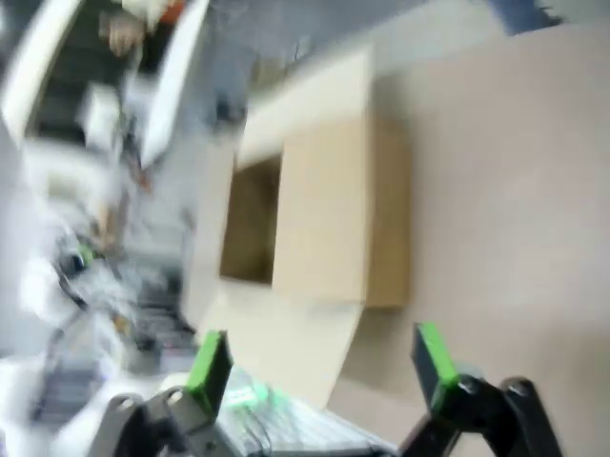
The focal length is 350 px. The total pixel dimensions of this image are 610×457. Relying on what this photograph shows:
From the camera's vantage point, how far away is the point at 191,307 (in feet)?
3.248

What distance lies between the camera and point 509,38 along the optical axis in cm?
35.8

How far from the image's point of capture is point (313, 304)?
1.443 ft

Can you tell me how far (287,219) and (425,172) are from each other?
0.201 meters

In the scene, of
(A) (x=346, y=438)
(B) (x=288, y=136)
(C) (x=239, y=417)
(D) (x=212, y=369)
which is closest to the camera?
(D) (x=212, y=369)

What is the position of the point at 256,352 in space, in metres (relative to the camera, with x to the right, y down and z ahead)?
(-0.070, 0.168, 0.477)

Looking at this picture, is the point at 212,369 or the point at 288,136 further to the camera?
the point at 288,136

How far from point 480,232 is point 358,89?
24.8 cm

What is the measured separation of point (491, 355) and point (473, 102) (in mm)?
325

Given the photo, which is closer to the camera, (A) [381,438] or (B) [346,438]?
(A) [381,438]

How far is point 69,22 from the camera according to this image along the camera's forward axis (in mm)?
3668

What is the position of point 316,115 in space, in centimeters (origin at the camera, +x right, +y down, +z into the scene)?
(1.7, -18.3, 50.1)

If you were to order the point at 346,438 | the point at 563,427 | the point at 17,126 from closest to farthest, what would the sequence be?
the point at 563,427
the point at 346,438
the point at 17,126

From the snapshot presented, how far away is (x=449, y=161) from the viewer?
0.426m

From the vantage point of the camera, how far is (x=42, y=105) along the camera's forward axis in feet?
12.374

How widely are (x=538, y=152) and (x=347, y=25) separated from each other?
6.823ft

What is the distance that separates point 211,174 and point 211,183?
0.029m

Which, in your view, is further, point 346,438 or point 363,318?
point 346,438

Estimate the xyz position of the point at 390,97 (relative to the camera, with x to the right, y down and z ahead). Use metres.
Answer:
(0.137, -0.224, 0.516)

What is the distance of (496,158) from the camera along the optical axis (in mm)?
374

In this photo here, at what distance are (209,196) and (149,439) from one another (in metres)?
0.952

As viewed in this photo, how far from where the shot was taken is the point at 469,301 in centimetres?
38.1

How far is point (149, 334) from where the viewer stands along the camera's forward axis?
203.8cm
